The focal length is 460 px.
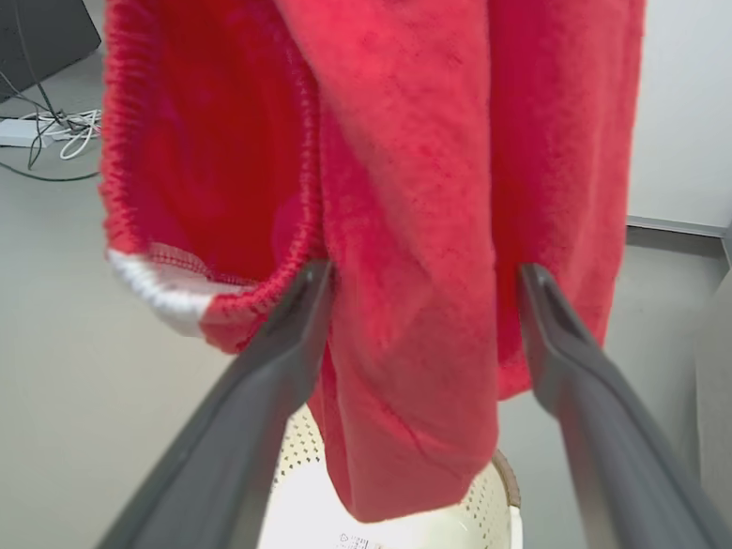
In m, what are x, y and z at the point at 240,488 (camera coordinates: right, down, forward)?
(-0.016, 0.028, 0.064)

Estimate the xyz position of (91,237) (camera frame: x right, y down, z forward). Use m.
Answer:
(-0.554, -0.076, 0.997)

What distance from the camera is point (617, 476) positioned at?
5.8 cm

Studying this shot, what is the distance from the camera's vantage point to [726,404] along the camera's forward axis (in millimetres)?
354

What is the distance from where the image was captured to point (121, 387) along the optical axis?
0.722 m

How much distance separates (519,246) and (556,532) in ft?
1.613

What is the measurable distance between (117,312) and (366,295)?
836 millimetres

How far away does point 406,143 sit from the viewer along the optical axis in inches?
3.24

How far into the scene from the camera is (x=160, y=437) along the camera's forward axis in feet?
2.125

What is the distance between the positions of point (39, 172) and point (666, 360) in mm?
1433

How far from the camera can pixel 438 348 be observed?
10.7cm

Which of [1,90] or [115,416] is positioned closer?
[115,416]

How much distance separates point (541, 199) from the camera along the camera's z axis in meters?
0.107

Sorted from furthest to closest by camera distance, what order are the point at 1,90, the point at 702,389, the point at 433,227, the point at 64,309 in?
the point at 1,90 → the point at 64,309 → the point at 702,389 → the point at 433,227

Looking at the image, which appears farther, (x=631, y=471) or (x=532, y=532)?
(x=532, y=532)

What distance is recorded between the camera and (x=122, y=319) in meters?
0.818

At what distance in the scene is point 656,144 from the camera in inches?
23.38

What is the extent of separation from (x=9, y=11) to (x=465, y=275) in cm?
194.2

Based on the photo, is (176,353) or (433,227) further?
(176,353)

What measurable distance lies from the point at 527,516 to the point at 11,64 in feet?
6.200

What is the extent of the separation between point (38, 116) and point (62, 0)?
1.979ft

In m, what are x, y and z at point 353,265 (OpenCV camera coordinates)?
(-0.003, -0.002, 0.105)

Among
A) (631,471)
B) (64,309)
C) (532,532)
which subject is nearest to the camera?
(631,471)
